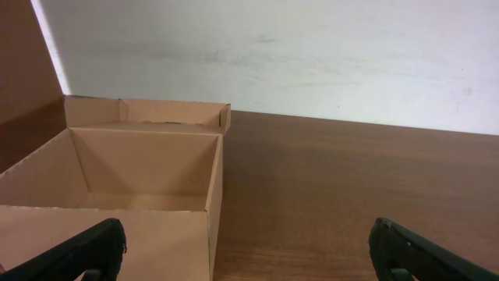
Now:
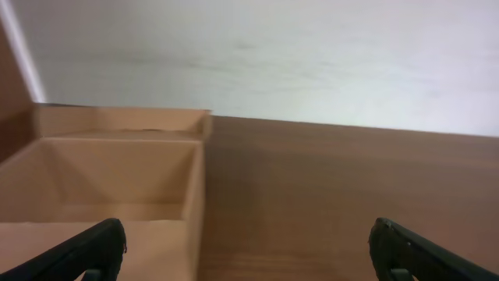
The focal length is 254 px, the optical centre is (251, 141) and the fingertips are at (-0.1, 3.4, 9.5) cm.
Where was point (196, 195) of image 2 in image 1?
[215, 188]
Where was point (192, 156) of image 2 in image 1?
[213, 149]
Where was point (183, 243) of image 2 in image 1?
[204, 234]
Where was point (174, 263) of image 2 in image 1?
[194, 254]
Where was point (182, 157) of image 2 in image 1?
[203, 150]
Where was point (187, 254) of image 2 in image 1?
[208, 245]
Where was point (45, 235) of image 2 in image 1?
[71, 221]
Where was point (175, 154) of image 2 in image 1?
[195, 146]
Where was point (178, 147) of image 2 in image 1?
[199, 140]
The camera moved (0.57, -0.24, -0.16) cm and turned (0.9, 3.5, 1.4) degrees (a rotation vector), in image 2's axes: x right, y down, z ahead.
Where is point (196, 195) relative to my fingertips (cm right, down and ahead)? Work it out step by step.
Same point in image 1: (215, 188)
Lens distortion: small
Corrected for the turn = (215, 188) rotated by (-0.9, -3.5, -1.4) degrees = (200, 194)
Disparity in x = 200 - 196 = 4 px, too small to triangulate
Depth by eye ~ 27.0 cm
Right of the camera = (x - centre x) * depth / focal length = (196 - 251) * 27.0 / 254 = -5.8 cm
Down from the camera = (y - centre y) * depth / focal length = (195 - 141) * 27.0 / 254 = 5.7 cm
Offset = (right, down, depth) - fingertips = (-5.8, 5.7, 27.0) - (-0.1, 3.4, 9.5) = (-5.7, 2.3, 17.5) cm
Would the fingertips close on that exact spot? no
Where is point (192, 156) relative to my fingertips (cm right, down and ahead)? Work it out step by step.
Same point in image 1: (213, 149)
Lens distortion: small
Corrected for the turn = (213, 149) rotated by (-0.9, -3.5, -1.4) degrees = (197, 154)
Disparity in x = 197 - 192 = 5 px, too small to triangulate
Depth by eye ~ 32.0 cm
Right of the camera = (x - centre x) * depth / focal length = (192 - 251) * 32.0 / 254 = -7.4 cm
Down from the camera = (y - centre y) * depth / focal length = (156 - 141) * 32.0 / 254 = 1.9 cm
Offset = (right, down, depth) - fingertips = (-7.4, 1.9, 32.0) - (-0.1, 3.4, 9.5) = (-7.3, -1.5, 22.5) cm
Would the fingertips close on that exact spot? no
